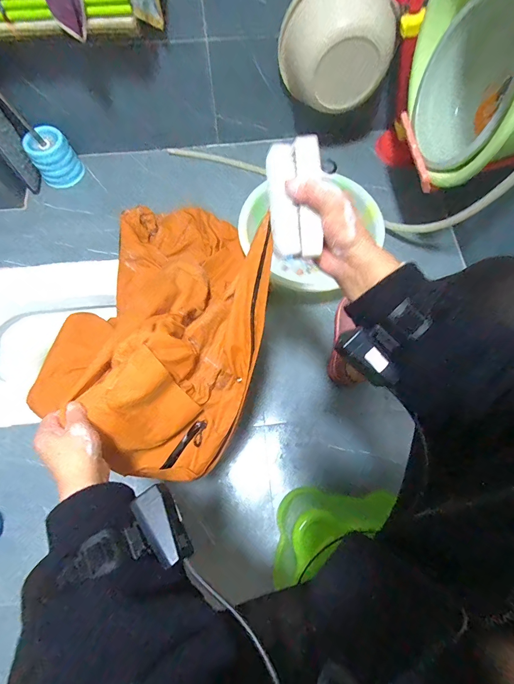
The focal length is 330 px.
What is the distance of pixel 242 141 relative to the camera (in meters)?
1.013

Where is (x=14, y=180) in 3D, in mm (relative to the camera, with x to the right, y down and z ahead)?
(-681, -454, 918)

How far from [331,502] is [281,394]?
0.818ft

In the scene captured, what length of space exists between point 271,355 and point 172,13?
0.825 metres

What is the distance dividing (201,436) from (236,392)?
0.096 meters

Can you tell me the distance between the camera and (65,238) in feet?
3.100

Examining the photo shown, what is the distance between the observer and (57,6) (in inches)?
25.38

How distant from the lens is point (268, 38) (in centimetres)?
77.9

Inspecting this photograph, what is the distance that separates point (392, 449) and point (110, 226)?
0.977 m

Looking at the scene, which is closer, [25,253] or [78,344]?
[78,344]

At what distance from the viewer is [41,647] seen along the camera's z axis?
0.310 m

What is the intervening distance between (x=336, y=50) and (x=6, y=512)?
1305 millimetres

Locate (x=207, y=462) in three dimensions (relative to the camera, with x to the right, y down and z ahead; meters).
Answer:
(-0.076, 0.187, 0.505)

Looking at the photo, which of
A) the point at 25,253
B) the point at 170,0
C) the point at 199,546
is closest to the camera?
the point at 199,546

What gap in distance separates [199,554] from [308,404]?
38.2 centimetres

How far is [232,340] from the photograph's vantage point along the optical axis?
0.473 meters

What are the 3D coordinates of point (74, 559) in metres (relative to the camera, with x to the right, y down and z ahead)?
(-0.154, 0.184, 0.276)

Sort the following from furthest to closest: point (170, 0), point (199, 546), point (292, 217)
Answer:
1. point (170, 0)
2. point (199, 546)
3. point (292, 217)

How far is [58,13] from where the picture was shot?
0.652 metres

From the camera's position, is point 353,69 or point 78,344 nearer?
point 78,344

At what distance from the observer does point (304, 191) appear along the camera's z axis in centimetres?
31.4

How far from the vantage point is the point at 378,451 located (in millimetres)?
738

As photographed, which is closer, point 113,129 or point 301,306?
point 301,306
